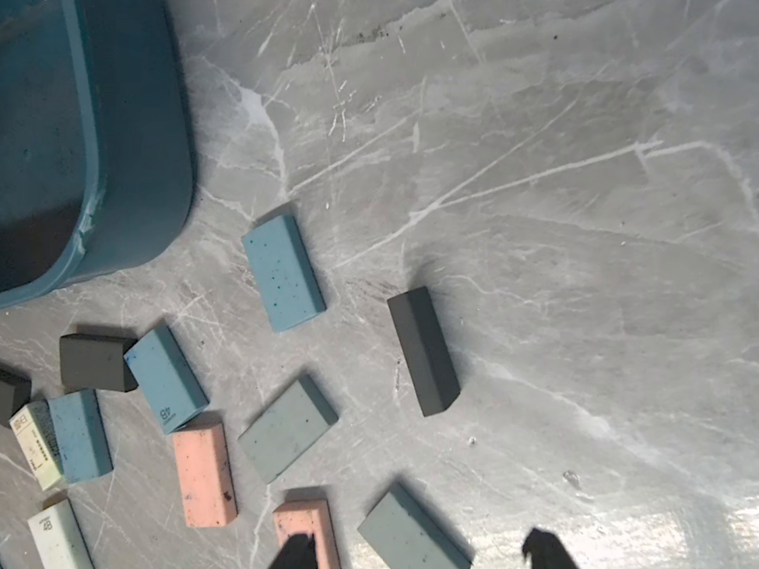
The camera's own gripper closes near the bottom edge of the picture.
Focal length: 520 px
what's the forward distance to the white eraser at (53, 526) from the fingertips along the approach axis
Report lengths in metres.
About 0.134 m.
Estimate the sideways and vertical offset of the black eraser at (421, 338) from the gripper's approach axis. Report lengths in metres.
Left by 0.002 m, then down by 0.026 m.
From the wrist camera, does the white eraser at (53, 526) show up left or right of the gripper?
Left.
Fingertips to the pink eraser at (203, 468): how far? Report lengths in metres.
About 0.195 m.
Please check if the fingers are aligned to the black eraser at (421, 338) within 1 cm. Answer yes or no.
No.
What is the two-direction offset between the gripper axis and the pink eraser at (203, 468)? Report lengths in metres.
Left by 0.108 m, then down by 0.107 m.
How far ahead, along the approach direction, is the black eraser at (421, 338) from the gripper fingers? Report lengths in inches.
About 4.2 in.
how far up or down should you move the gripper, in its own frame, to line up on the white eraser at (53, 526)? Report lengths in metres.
Down by 0.161 m.
